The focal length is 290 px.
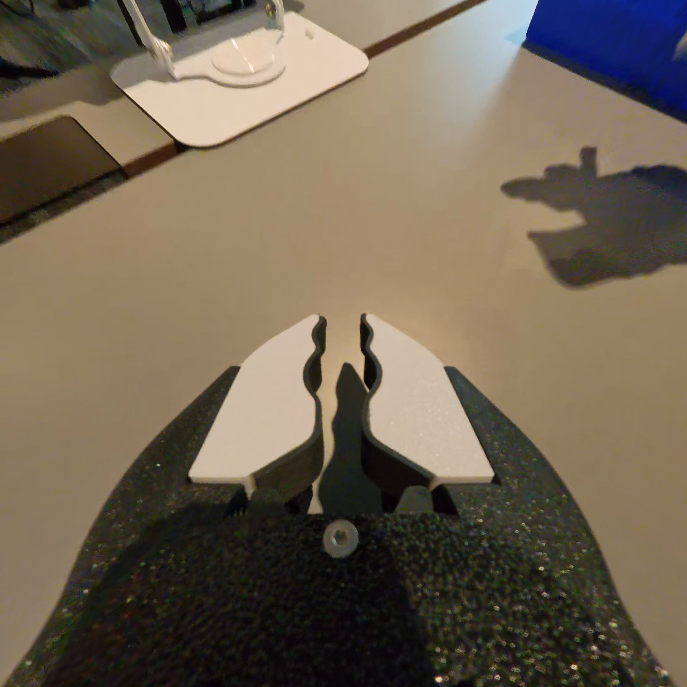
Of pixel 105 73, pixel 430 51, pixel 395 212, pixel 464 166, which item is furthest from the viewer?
pixel 430 51

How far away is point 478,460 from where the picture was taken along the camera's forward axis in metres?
0.068

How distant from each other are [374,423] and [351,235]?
176mm

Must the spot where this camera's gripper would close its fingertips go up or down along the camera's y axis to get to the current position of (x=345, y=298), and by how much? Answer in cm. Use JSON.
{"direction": "up", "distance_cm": 2.1}

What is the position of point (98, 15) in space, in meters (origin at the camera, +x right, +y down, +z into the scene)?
(-1.616, -2.159, 1.900)

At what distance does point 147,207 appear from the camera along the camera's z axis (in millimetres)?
223

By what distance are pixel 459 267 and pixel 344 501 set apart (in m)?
0.173

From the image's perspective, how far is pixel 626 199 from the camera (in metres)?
0.243

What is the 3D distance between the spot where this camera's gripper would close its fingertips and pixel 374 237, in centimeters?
10.6

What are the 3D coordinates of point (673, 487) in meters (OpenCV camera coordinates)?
(0.179, 0.078, 0.156)

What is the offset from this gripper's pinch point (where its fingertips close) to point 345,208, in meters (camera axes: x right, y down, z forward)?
(0.002, -0.098, 0.086)

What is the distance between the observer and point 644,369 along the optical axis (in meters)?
0.183

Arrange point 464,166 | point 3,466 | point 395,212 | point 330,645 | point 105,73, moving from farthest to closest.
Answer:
point 105,73
point 464,166
point 395,212
point 3,466
point 330,645

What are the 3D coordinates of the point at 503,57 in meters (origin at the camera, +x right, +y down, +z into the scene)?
(0.182, -0.325, 0.327)

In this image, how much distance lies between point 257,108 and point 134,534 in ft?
1.106

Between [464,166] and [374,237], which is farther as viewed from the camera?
[464,166]

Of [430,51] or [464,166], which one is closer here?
[464,166]

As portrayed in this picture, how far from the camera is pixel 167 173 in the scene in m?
0.238

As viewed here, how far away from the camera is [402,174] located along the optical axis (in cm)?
24.7

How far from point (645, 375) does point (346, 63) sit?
38.8cm

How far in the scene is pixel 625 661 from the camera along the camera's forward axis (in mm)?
41

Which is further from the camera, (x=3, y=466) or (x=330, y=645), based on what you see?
(x=3, y=466)

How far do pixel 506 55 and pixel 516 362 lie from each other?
37.9cm

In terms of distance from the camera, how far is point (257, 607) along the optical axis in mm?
42

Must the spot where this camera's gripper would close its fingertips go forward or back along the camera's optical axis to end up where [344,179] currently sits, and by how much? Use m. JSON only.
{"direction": "forward", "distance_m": 0.098}

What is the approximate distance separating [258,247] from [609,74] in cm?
43.4

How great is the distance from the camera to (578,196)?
0.797 feet
